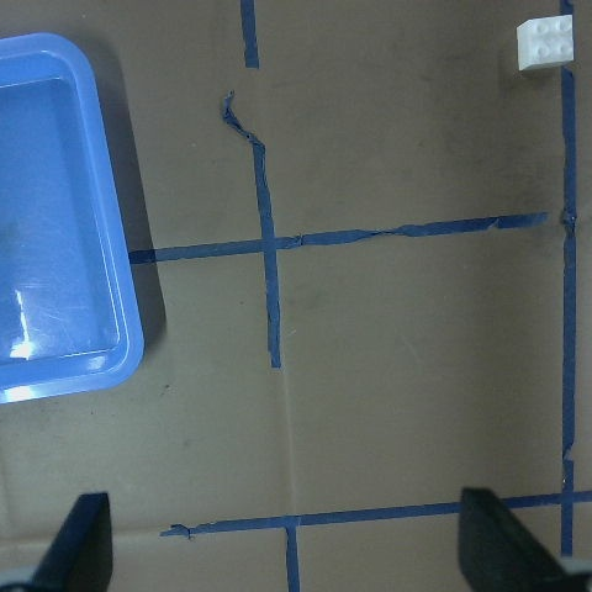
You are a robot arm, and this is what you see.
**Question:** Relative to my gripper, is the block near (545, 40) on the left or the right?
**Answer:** Right.

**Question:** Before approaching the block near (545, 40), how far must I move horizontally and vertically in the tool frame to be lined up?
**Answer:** Right 20.7 cm and up 21.2 cm.

